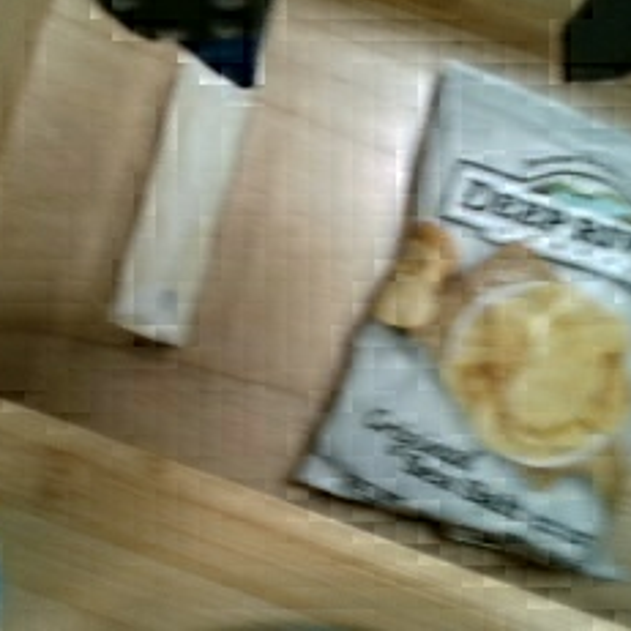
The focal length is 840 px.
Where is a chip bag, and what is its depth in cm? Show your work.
Location: (572, 236)
Opposite edges: (456, 533), (604, 128)
Size in the image = √((604 - 456)² + (533 - 128)²) = 431 px
Physical size ≈ 17.4 cm
Distance = focal length · physical size / size in the image = 840 · 17.4 / 431 = 33.9 cm
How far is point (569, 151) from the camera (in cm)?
34.1
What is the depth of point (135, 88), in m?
0.371
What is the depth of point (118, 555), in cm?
26.8
